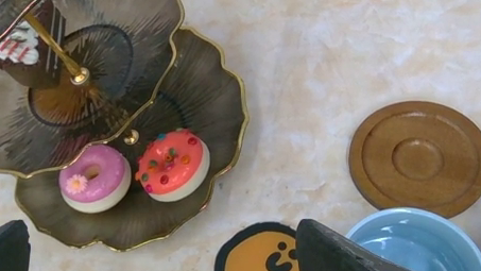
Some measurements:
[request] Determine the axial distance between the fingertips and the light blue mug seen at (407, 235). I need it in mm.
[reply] The light blue mug seen at (407, 235): 97 millimetres.
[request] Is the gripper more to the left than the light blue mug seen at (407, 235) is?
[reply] Yes
